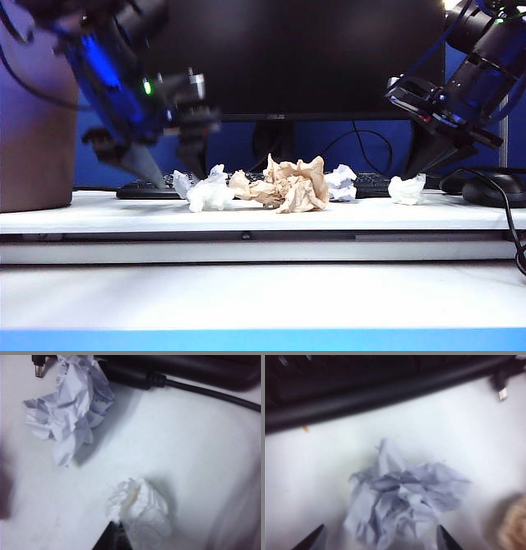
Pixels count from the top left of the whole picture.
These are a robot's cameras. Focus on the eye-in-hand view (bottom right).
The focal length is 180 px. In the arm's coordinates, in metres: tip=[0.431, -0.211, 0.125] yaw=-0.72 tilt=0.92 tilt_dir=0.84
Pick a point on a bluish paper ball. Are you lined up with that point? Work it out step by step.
Bluish paper ball: pixel (403, 503)
Spot straight below the gripper: (382, 527)
Offset right in the picture ≈ 0.012 m
Offset up in the picture ≈ 0.015 m
Picture right, in the arm's axes = (cos(yaw), sin(yaw)) = (cos(-0.72), sin(-0.72)) = (0.752, -0.659)
Picture up, in the arm's axes = (-sin(yaw), cos(yaw)) = (0.659, 0.752)
Move = offset right · picture right + offset up · picture up = 0.012 · (0.752, -0.659) + 0.015 · (0.659, 0.752) = (0.019, 0.003) m
New position = tip + move = (0.431, -0.211) + (0.019, 0.003) = (0.450, -0.208) m
Length of the move = √(0.019² + 0.003²) = 0.019 m
Lined up (within 0.02 m)? 0.019 < 0.02, so yes
